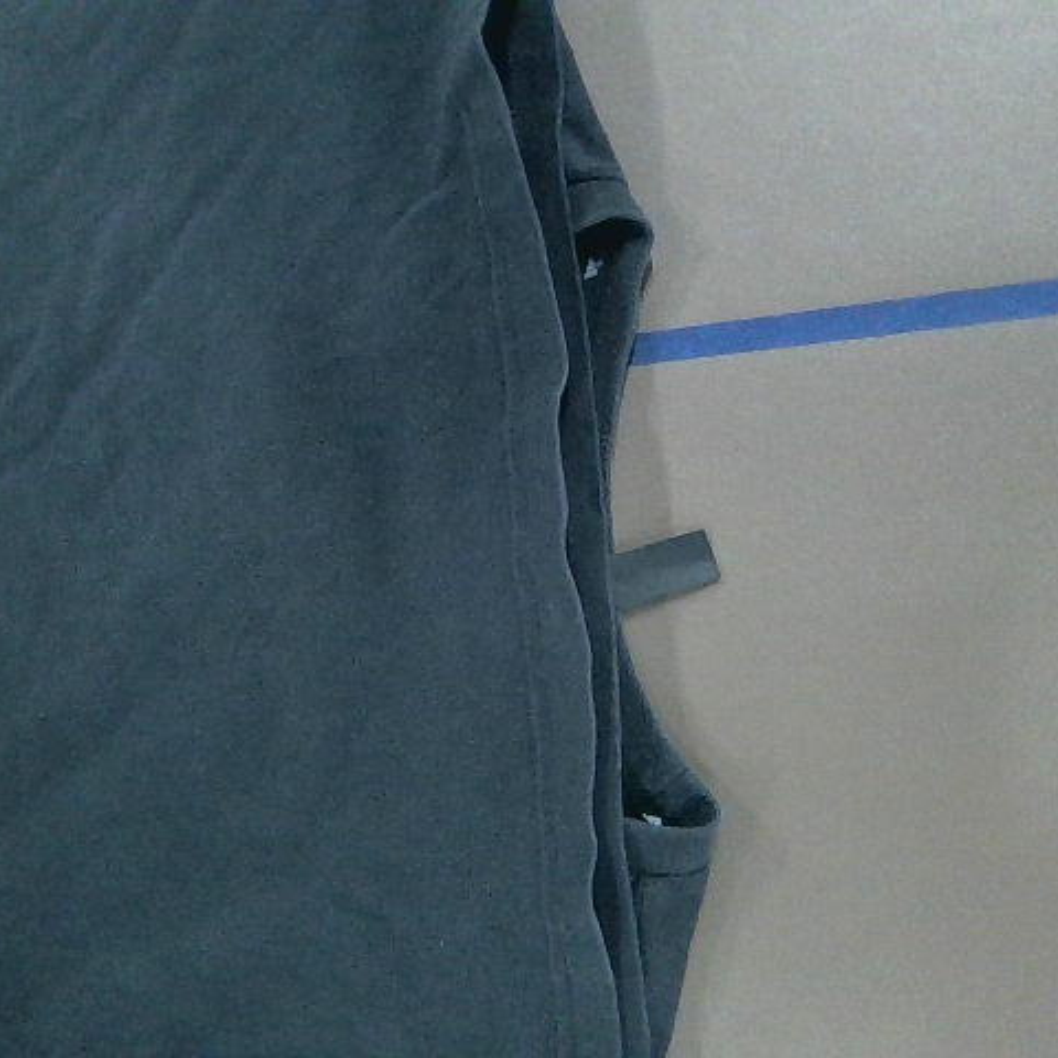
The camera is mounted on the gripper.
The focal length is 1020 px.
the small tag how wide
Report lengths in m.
Just about 0.018 meters.
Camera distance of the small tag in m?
The camera is 0.309 meters from the small tag.
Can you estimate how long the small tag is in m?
0.031 meters or so.
